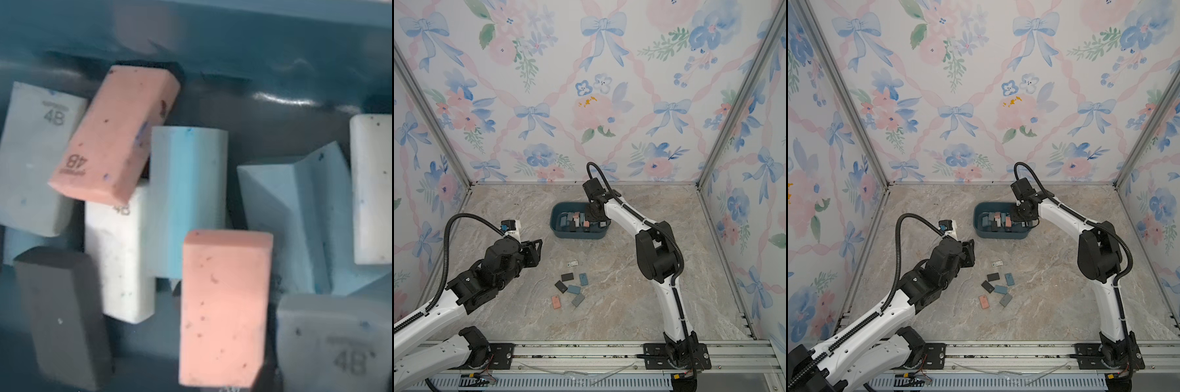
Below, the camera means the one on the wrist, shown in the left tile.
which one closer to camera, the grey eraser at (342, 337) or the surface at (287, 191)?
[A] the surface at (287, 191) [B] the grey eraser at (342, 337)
B
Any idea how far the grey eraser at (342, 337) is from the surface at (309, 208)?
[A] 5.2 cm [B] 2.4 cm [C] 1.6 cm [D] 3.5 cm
A
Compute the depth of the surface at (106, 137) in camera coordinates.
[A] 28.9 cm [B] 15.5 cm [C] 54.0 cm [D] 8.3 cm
B
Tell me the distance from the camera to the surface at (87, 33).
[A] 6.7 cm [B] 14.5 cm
B
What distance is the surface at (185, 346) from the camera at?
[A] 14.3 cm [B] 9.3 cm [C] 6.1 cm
A
